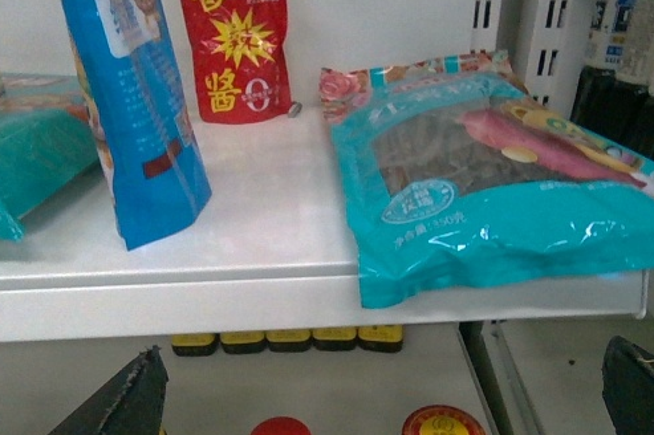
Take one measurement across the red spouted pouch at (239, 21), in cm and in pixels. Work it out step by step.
True size ≈ 9.6 cm
Edge pixels: (187, 31), (287, 13)
Apparent size = √((287 − 187)² + (31 − 13)²) = 102 px
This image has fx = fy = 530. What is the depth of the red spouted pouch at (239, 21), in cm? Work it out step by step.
Depth = focal length × true size / apparent size = 530 × 9.6 / 102 = 49.9 cm
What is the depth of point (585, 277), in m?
0.270
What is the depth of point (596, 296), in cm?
27.8
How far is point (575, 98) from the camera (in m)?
0.579
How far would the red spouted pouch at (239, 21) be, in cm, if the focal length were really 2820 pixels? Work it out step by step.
Depth = focal length × true size / apparent size = 2820 × 9.6 / 102 = 265.4 cm
